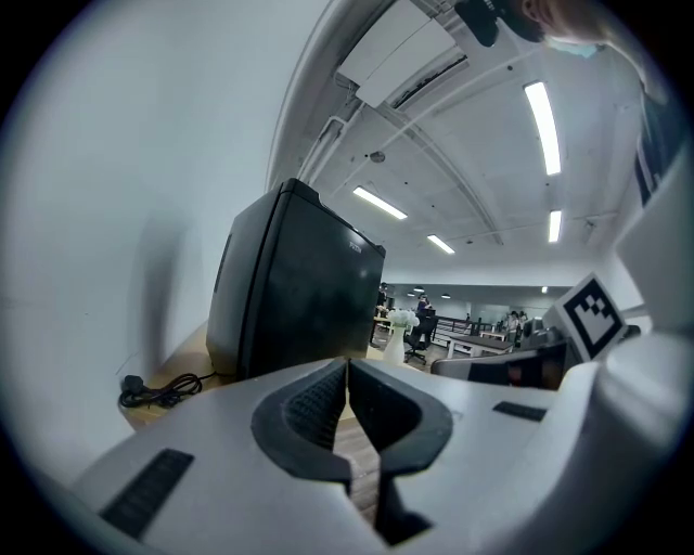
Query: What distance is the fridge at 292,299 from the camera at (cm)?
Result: 29.3
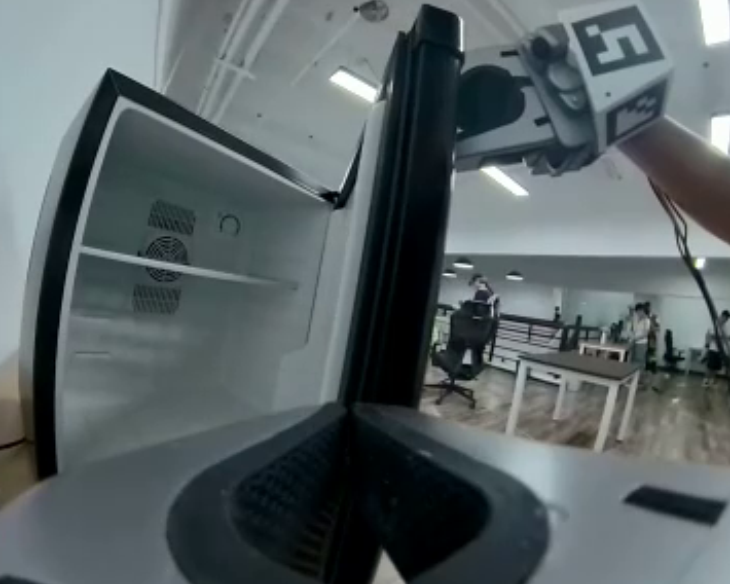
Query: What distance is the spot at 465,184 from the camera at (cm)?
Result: 521.1
